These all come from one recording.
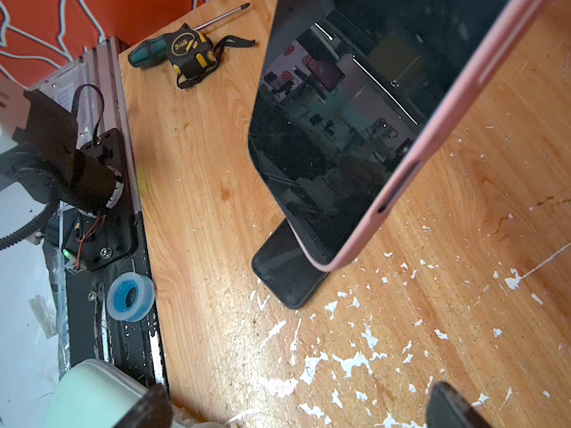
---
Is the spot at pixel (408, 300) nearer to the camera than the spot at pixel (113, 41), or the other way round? the spot at pixel (408, 300)
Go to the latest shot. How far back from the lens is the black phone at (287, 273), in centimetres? approximately 34.1 cm
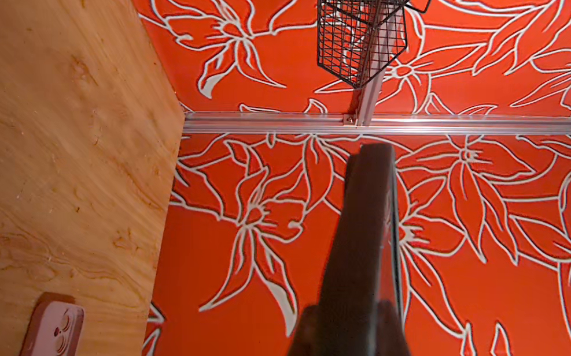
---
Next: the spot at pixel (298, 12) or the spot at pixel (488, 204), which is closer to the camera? the spot at pixel (298, 12)
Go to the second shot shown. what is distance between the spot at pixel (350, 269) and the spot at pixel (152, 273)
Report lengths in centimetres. approximately 69.1 cm
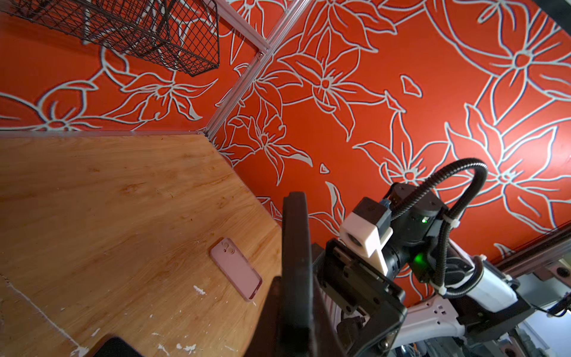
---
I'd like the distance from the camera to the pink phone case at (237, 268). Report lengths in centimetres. approximately 50.6 cm
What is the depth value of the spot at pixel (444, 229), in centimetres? approximately 24.9 cm
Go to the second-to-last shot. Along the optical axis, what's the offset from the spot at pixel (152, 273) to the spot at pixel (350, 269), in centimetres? approximately -64.1 cm
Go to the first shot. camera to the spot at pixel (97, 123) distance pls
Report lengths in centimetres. approximately 52.4 cm
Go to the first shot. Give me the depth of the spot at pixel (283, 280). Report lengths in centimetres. approximately 34.0 cm
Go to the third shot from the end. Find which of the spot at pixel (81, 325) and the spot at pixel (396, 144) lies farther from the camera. the spot at pixel (81, 325)
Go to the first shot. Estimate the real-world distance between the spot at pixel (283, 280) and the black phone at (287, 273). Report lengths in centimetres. approximately 0.7 cm
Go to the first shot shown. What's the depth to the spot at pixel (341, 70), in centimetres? approximately 9.7 cm
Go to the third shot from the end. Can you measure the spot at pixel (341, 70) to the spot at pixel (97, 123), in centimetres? approximately 53.4 cm
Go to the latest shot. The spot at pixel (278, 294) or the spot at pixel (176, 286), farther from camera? the spot at pixel (176, 286)
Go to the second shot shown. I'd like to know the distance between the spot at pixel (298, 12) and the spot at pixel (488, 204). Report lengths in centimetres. approximately 57.0 cm
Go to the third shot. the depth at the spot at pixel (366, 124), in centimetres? approximately 67.9 cm
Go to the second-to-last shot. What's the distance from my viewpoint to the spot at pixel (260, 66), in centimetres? approximately 74.1 cm
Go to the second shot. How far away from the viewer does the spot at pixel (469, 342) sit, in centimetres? approximately 74.4 cm
